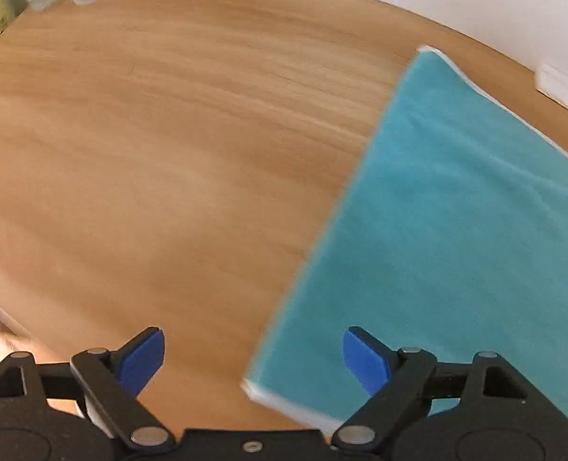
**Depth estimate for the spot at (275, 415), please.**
0.235 meters

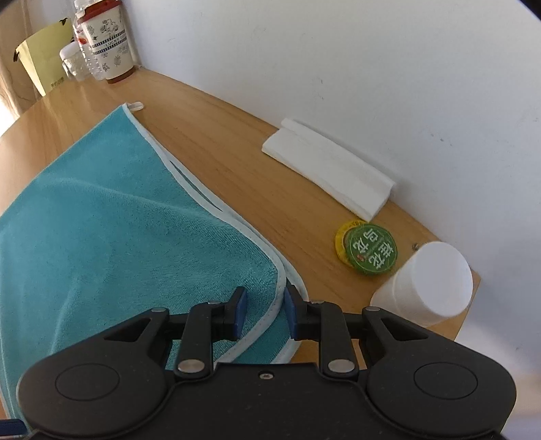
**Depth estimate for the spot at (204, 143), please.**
0.263 meters

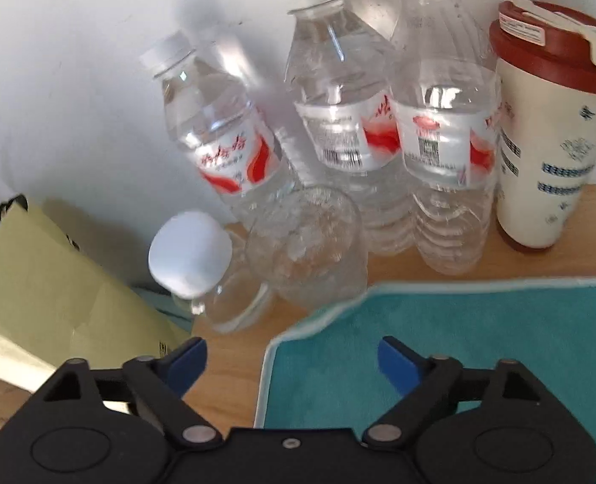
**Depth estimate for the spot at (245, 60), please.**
0.189 meters

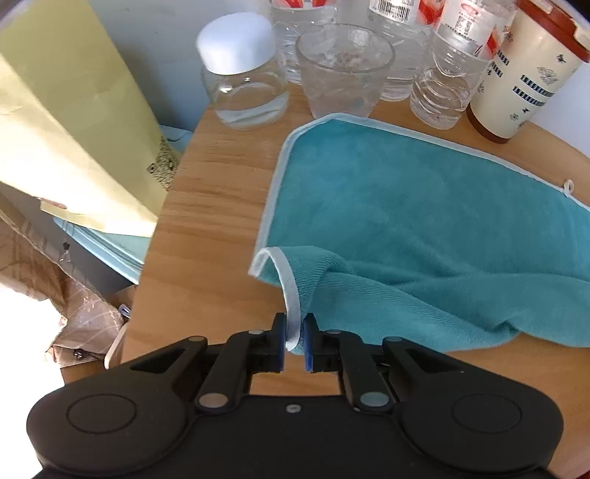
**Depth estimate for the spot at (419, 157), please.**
0.225 meters

